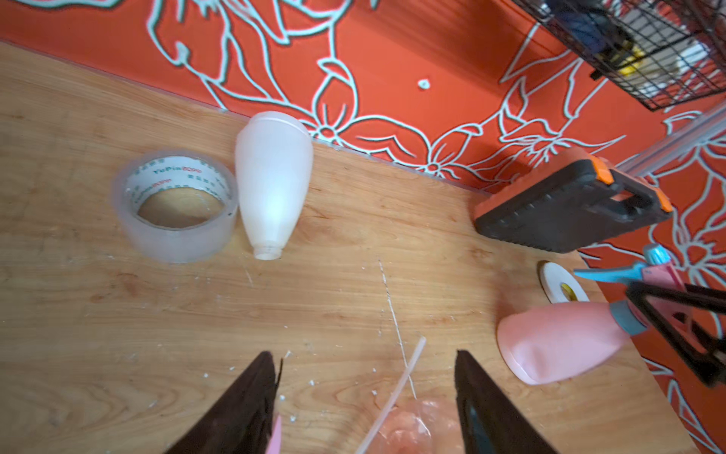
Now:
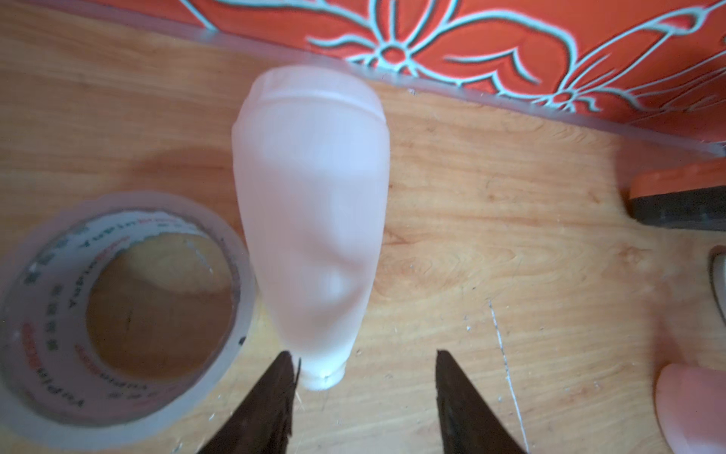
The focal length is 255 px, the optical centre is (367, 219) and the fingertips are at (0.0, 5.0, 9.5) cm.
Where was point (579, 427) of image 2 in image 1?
[439, 339]
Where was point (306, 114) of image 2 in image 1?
[273, 126]
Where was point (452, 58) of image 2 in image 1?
[361, 138]
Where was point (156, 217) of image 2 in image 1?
[193, 166]
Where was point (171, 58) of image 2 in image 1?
[202, 115]
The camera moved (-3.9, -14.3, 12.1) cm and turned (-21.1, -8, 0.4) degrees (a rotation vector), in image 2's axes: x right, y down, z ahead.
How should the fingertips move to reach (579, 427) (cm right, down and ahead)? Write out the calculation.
Match in image 1: (439, 339)
Lens distortion: small
With the camera's turn undone = (439, 339) rotated by (21.1, 8, -0.4) degrees = (471, 240)
Disparity in y = 240 - 427 = -187 px
Pixels from centre = 240 - 219 = 21 px
Depth = (focal length * move down - pixels from centre * move ahead) / disparity = (255 * (-14.3) - 21 * 12.1) / (-187) = (-3646.5 - 254.1) / (-187) = -3900.6 / (-187) = 20.9 cm
Right of the camera ~ 17.5 cm
Down from the camera ~ 16.0 cm
From the fingertips = (right, down, depth) - fingertips = (17.5, 16.0, 20.9) - (0.0, 5.0, 9.5) = (17.5, 11.0, 11.4) cm
Between the fingers? no
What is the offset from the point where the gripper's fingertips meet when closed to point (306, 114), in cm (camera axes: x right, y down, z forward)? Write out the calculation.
Match in image 1: (273, 126)
Lens distortion: small, but non-square pixels can throw off triangulation
Depth by eye ~ 10.8 cm
Right of the camera ~ -2.6 cm
Down from the camera ~ -4.2 cm
From the fingertips = (right, down, depth) - fingertips = (-2.6, -4.2, 10.8) - (0.0, 5.0, 9.5) = (-2.6, -9.2, 1.3) cm
Between the fingers? no
